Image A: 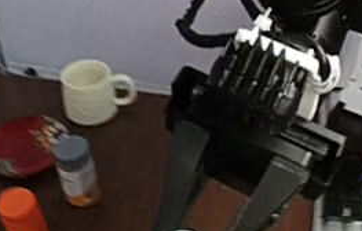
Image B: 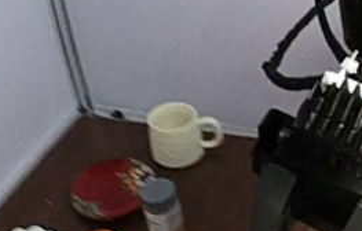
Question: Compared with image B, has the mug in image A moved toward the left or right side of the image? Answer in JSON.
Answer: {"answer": "left"}

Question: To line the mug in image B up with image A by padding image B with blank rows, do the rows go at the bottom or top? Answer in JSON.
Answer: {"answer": "bottom"}

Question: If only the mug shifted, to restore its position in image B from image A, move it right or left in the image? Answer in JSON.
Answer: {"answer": "right"}

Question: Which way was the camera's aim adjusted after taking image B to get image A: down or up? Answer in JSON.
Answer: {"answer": "down"}

